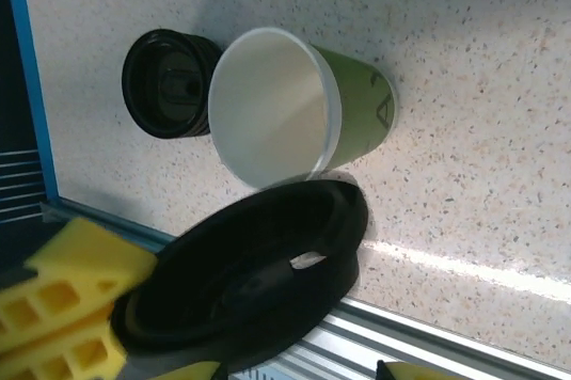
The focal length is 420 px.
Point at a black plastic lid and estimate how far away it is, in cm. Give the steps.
Location: (169, 66)
Endpoints: (160, 138), (176, 32)
Size in pixels = √((176 - 160)² + (138 - 32)²) = 107 px
Physical size ≈ 8.8 cm
Distance from the camera = focal length × physical size / size in pixels = 420 × 8.8 / 107 = 34.5 cm
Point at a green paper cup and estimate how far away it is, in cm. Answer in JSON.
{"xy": [285, 121], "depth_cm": 28.6}
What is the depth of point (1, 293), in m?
0.129
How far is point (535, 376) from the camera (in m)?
0.280
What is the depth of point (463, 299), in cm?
29.6
